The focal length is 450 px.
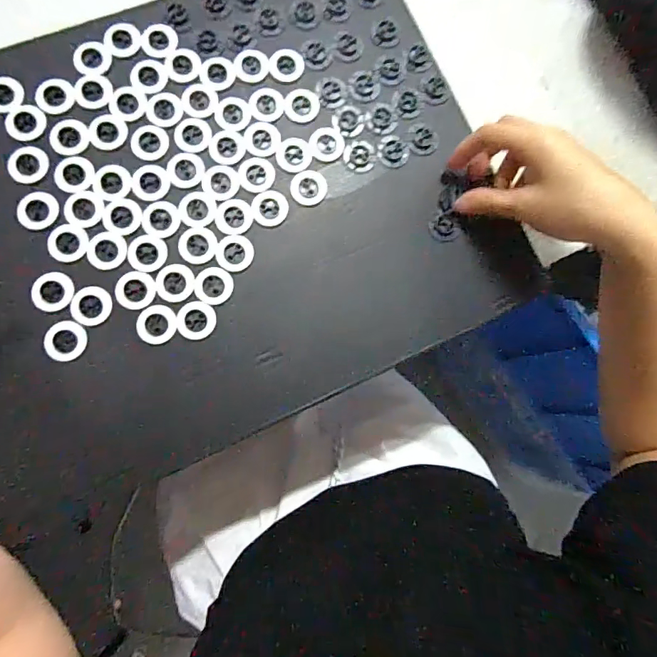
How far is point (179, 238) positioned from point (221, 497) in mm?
299

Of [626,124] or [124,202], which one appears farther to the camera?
[626,124]

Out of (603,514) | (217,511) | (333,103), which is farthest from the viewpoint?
(217,511)

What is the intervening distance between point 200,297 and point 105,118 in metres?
0.165

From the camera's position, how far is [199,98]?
1.201ft

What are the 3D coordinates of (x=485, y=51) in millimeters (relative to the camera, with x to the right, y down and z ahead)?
(145, -256, 415)

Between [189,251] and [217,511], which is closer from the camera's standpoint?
[189,251]

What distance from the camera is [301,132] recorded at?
37.0 centimetres

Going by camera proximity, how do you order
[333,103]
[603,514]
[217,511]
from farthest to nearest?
[217,511], [333,103], [603,514]

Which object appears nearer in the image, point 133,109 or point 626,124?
point 133,109

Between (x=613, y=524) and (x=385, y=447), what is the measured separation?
0.255 metres

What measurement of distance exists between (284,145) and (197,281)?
5.23 inches

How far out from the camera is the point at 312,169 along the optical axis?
0.368 m

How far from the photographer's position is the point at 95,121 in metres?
0.358

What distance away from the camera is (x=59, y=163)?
1.149ft

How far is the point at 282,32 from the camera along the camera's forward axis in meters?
0.381

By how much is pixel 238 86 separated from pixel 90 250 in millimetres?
179

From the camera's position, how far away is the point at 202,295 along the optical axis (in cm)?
34.9

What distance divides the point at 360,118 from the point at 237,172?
11.4 centimetres

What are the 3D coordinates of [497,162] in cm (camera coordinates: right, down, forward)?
(14.3, -14.0, 37.9)

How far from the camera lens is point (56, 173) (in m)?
0.349

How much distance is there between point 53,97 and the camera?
0.358 m

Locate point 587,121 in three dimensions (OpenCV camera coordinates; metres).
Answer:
(0.233, -0.186, 0.404)
